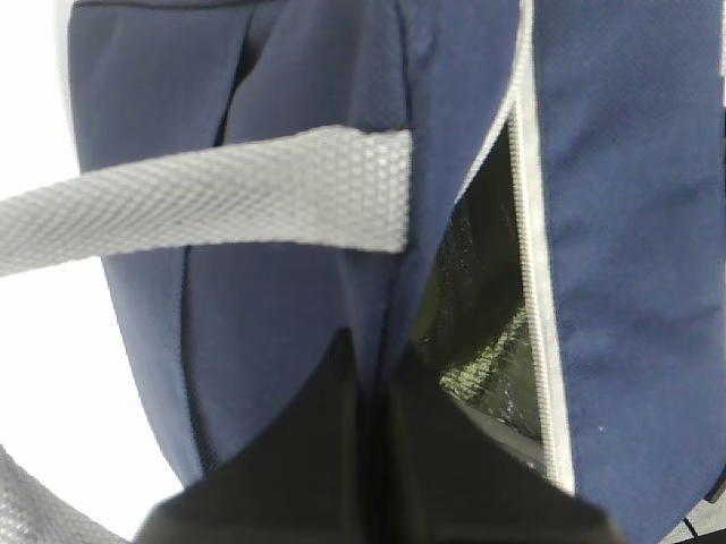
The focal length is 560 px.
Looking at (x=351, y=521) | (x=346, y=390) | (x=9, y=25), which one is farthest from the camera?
(x=9, y=25)

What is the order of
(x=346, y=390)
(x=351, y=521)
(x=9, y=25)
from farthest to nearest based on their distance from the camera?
(x=9, y=25) > (x=346, y=390) > (x=351, y=521)

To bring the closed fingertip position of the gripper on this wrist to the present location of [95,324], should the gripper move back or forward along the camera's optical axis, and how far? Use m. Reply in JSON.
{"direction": "forward", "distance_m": 0.182}

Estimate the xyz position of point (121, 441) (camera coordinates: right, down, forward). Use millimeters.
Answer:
(-137, 107, 320)

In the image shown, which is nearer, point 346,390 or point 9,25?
point 346,390

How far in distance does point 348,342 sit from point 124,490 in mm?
280

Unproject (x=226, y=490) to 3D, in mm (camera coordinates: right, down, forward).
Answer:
(-15, 26, 61)

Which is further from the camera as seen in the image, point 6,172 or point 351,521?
point 6,172

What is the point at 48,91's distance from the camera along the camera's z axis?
0.895 feet

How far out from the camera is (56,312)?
29.5 cm

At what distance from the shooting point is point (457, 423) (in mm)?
81

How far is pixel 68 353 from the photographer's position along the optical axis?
30.1 centimetres

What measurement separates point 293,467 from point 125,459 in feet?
0.985

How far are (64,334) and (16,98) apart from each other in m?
0.121

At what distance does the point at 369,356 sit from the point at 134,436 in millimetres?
266

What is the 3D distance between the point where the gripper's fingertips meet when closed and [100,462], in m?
0.262

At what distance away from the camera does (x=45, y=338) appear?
29.6 cm

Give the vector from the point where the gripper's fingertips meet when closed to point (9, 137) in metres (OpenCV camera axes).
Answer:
(-0.172, -0.087, 0.150)

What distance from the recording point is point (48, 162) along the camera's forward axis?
279mm

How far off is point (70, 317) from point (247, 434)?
19.2 centimetres

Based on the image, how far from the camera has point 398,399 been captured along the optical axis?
0.288ft

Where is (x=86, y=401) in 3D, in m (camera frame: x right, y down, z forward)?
(-0.152, 0.082, 0.309)

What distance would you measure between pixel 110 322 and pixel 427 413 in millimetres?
265

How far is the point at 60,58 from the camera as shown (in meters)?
0.271

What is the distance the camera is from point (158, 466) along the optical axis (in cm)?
32.9

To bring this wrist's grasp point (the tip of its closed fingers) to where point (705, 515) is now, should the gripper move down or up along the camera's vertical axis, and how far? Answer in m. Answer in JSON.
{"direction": "down", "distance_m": 0.196}
